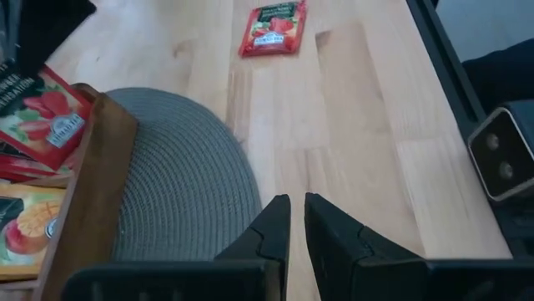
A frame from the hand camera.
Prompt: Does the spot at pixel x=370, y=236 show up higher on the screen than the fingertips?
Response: no

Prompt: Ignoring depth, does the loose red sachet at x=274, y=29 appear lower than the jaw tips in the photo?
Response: no

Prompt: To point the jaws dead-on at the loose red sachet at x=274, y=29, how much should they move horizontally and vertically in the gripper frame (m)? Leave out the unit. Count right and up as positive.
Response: [-0.005, 0.081]

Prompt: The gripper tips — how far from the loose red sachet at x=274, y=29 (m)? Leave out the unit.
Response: 0.235

